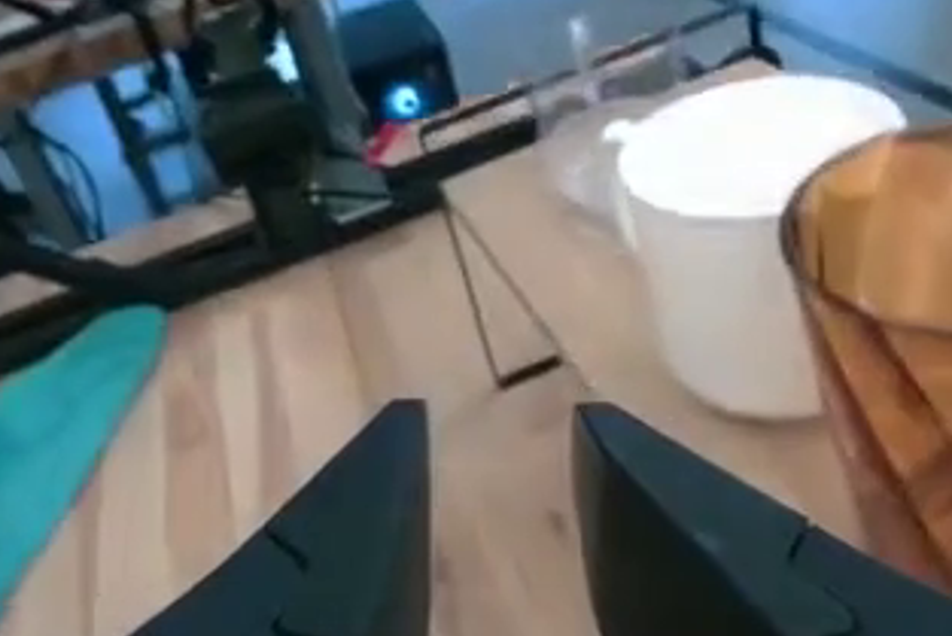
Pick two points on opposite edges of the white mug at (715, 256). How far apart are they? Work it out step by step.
Real size ≈ 10.9 cm
Opposite edges: (679, 378), (770, 78)
Size in the image = sqrt((770 - 679)^2 + (378 - 78)^2) = 313 px
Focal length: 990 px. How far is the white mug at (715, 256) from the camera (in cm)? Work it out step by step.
Distance from the camera = focal length * real size / size in the image = 990 * 10.9 / 313 = 34.5 cm
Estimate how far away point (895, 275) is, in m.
0.254
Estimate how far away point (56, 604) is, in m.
0.575
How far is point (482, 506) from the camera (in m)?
0.545
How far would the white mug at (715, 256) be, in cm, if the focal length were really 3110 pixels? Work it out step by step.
Distance from the camera = focal length * real size / size in the image = 3110 * 10.9 / 313 = 108.3 cm
